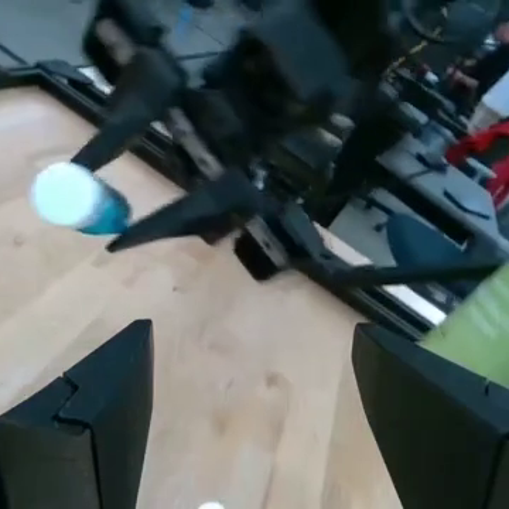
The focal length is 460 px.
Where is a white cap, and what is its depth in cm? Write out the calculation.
Location: (68, 191)
Edge pixels: (36, 180), (96, 208)
Span in pixels = √((96 - 36)² + (208 - 180)²) = 66 px
Real span ≈ 2.4 cm
Distance from the camera = focal length · real span / span in pixels = 460 · 2.4 / 66 = 16.7 cm
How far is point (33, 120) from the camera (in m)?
0.572
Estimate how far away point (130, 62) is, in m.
0.241
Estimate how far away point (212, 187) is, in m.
0.239
